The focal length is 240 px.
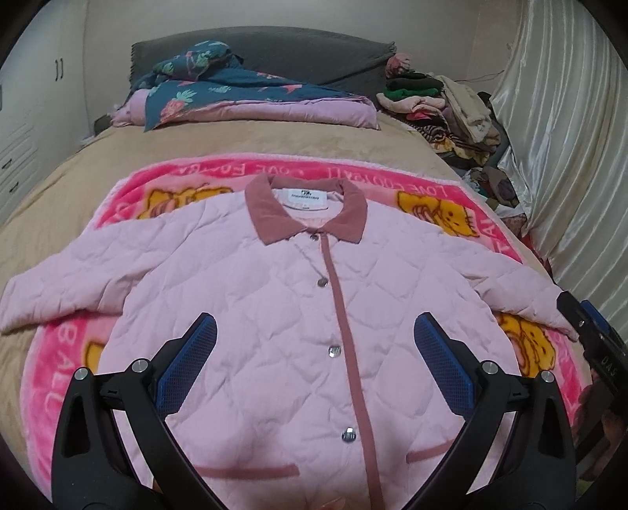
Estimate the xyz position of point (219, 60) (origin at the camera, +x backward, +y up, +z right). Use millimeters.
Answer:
(-952, 1041, -515)

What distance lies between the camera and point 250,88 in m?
1.028

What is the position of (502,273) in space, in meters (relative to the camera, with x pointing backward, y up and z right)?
(-0.358, -0.046, 0.362)

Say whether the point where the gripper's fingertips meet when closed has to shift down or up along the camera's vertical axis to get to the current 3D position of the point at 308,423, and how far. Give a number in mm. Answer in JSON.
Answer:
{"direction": "down", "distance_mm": 127}

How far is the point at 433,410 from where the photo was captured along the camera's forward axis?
0.638 ft

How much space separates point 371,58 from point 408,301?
1.963 m

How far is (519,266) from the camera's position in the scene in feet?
1.313

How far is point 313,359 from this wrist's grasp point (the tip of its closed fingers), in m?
0.133

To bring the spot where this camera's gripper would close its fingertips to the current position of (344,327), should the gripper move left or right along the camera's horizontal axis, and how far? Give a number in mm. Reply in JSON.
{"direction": "right", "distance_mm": 36}

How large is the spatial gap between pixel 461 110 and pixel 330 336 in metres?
1.755

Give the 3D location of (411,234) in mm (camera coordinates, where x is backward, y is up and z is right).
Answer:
(-420, 28, 181)

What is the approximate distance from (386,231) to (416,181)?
13.38 inches

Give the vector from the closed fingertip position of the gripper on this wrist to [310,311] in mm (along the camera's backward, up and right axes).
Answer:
(-154, -39, -4)

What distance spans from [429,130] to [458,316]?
147.9 centimetres

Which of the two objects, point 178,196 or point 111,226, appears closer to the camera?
point 111,226

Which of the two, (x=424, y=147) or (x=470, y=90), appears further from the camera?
(x=470, y=90)

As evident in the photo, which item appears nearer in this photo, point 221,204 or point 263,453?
point 263,453

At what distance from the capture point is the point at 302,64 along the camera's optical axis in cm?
141.6

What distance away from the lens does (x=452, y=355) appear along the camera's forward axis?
7.3 cm

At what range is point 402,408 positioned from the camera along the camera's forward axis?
0.198 metres

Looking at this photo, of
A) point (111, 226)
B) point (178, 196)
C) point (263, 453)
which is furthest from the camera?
point (178, 196)

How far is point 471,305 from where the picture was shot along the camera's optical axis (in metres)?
0.306

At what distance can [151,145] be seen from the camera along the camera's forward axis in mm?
739

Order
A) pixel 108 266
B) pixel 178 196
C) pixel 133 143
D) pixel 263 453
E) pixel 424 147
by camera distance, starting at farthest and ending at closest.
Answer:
1. pixel 424 147
2. pixel 133 143
3. pixel 178 196
4. pixel 108 266
5. pixel 263 453

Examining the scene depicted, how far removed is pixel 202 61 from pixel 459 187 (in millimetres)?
1352

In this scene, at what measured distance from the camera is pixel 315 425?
18.2cm

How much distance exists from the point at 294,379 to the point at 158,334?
16.1 cm
